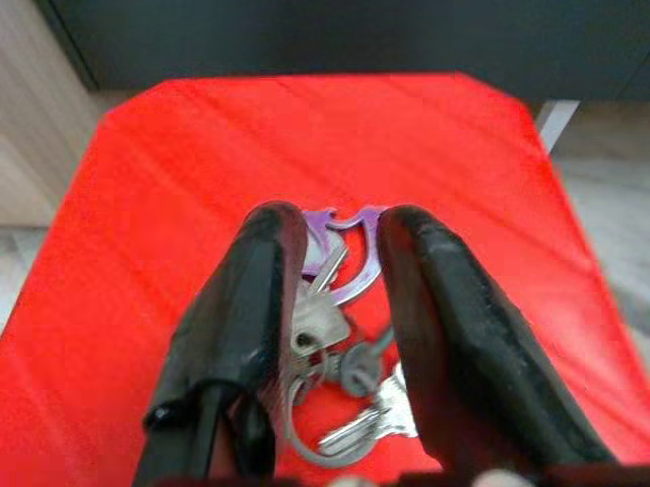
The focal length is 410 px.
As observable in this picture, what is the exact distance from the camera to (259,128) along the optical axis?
26.2cm

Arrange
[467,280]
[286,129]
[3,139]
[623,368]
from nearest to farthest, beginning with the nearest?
1. [467,280]
2. [623,368]
3. [286,129]
4. [3,139]

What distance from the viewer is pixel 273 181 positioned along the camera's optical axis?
23.3 cm

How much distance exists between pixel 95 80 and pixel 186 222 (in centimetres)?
49.1

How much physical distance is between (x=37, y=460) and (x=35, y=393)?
0.03m

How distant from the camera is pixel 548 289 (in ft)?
0.59

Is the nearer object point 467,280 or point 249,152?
point 467,280

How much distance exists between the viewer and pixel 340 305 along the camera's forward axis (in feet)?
0.58

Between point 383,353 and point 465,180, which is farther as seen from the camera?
point 465,180

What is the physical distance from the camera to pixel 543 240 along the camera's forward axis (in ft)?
0.65

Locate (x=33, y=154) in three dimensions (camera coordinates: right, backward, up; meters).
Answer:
(-0.385, -0.537, 0.107)

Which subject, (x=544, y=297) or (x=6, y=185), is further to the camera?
(x=6, y=185)

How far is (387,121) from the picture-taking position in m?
0.27

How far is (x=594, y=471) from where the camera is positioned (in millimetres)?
53

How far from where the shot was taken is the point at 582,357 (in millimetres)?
161

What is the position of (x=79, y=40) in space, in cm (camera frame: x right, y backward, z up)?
(-32.0, -53.4, 25.7)

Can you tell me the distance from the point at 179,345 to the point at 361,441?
105 mm

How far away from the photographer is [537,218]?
0.21 meters

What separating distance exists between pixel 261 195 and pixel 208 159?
0.147 ft

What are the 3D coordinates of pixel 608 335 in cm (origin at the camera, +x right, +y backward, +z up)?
(11.7, -16.6, -4.1)

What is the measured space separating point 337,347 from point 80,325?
11.3 cm

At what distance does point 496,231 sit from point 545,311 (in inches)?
1.86

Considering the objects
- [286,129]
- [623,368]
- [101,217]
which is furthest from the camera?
[286,129]
